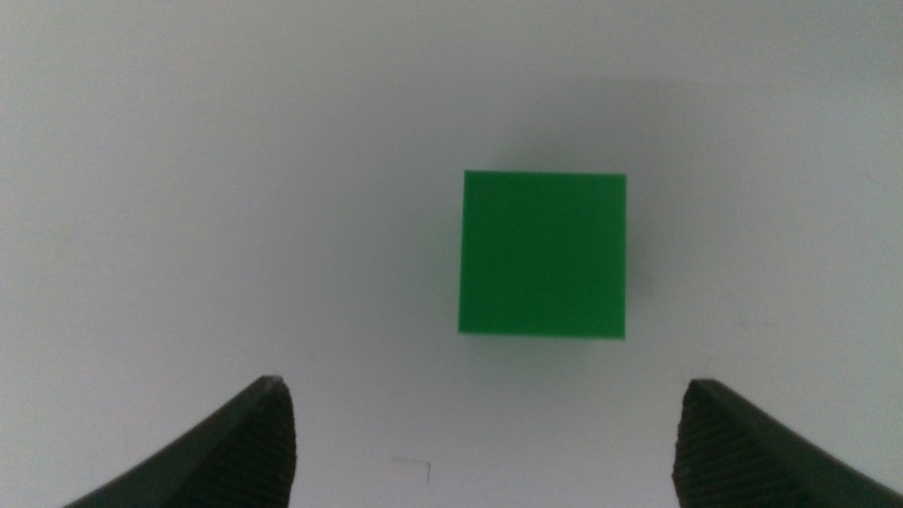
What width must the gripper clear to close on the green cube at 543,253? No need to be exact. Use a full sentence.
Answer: To fit around the green cube at 543,253, the fingers should spread 5cm.
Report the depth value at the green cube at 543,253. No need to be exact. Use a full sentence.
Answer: The estimated depth of the green cube at 543,253 from the camera is 19cm.
